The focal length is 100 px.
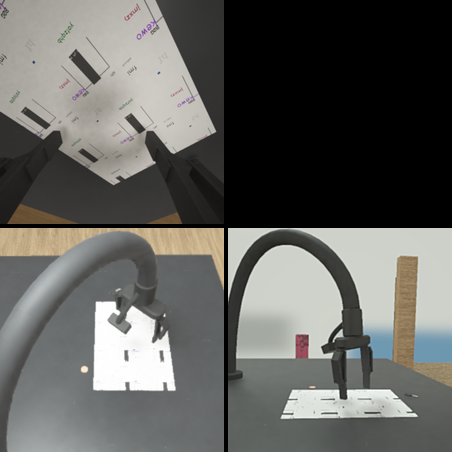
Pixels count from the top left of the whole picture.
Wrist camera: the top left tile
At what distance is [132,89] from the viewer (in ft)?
0.40

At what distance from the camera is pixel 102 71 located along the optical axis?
4.43 inches

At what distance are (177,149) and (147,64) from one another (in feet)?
0.49

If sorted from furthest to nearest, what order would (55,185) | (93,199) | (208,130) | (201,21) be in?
(93,199) → (55,185) → (208,130) → (201,21)

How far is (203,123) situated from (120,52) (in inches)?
6.18

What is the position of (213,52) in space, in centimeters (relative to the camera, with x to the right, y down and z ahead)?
(11.0, -6.5, 10.7)

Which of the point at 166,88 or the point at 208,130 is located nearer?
the point at 166,88

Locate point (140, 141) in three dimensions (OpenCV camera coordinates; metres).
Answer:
(0.045, 0.047, 0.159)

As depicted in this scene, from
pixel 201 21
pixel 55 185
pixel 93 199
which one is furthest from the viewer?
pixel 93 199

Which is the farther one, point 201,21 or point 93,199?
point 93,199

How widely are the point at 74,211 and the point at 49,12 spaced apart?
38.9 cm

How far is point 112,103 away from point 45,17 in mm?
104

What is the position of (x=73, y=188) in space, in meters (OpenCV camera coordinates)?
(-0.083, 0.163, 0.212)

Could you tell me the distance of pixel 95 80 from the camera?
0.12m

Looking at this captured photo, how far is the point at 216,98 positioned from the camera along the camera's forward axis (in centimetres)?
13.1

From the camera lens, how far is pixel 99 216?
0.28 metres

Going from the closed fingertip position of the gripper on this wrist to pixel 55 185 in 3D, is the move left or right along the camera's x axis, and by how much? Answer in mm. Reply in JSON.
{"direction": "left", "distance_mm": 107}

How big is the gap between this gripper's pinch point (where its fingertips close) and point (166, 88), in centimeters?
9.8

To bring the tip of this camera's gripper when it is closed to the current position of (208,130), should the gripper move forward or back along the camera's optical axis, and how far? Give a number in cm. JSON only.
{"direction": "forward", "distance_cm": 3.4}

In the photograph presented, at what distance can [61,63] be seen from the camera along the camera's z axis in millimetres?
108

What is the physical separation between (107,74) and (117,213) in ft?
1.17

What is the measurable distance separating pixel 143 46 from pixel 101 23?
0.05 m

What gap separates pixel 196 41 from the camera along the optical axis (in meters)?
0.10

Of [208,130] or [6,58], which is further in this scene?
[208,130]

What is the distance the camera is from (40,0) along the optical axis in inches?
3.39

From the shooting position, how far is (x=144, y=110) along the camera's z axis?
135mm

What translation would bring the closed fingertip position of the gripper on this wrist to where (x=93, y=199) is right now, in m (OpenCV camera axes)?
(-0.034, 0.176, 0.115)
